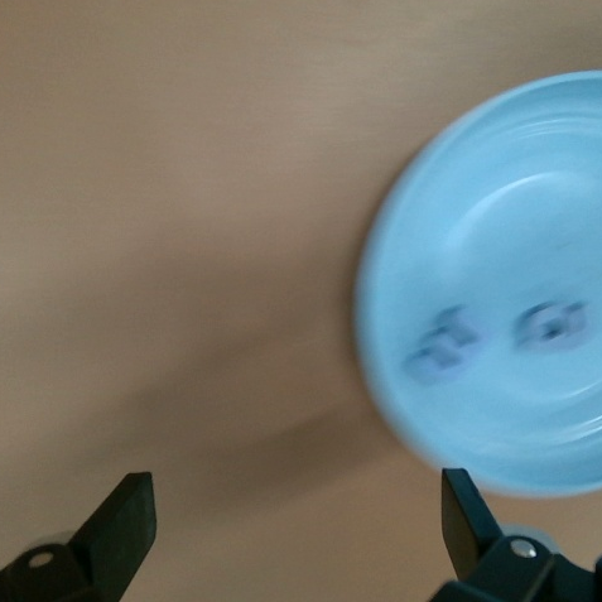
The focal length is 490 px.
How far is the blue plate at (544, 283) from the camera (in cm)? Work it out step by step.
Real size ≈ 19.5 cm
Edges: (543, 80), (543, 495)
Apparent size = 495 − 80 = 415 px
Depth = focal length × real size ÷ apparent size = 490 × 19.5 ÷ 415 = 23.0 cm
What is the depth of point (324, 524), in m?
0.270
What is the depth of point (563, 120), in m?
0.220
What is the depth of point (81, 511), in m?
0.257
